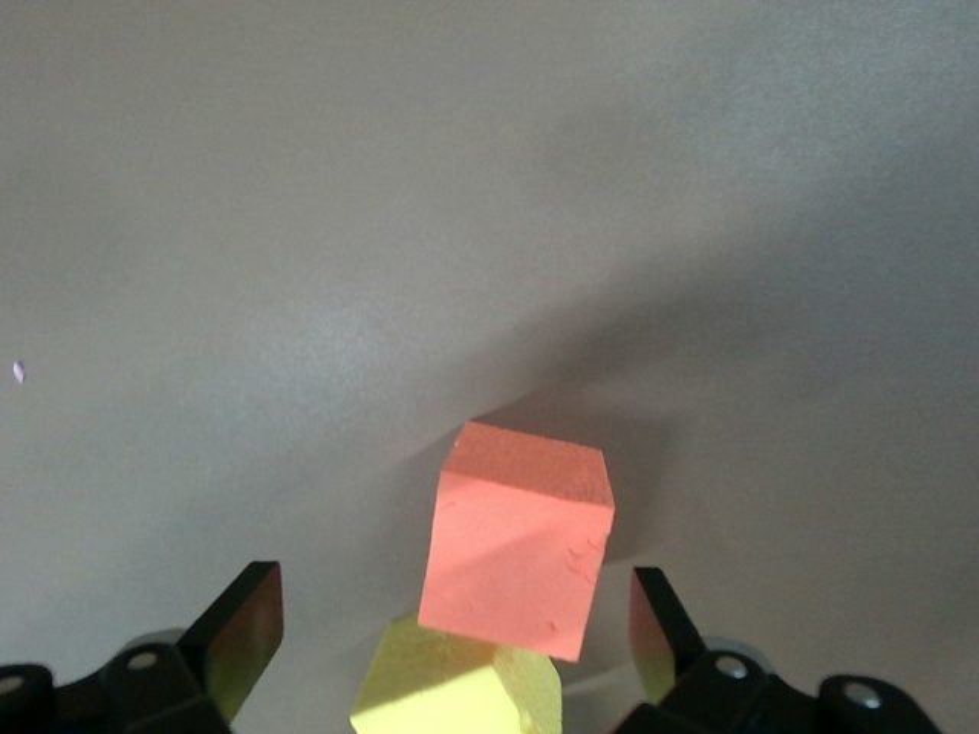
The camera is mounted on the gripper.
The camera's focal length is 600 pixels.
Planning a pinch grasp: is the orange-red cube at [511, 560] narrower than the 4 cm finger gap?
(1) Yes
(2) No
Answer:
2
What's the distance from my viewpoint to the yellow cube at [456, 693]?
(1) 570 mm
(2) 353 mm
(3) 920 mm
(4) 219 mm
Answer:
4
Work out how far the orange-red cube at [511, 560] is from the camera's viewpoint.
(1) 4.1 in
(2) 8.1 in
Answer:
2
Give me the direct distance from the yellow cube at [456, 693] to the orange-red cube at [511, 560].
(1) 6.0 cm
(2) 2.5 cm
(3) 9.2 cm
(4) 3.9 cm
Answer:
1
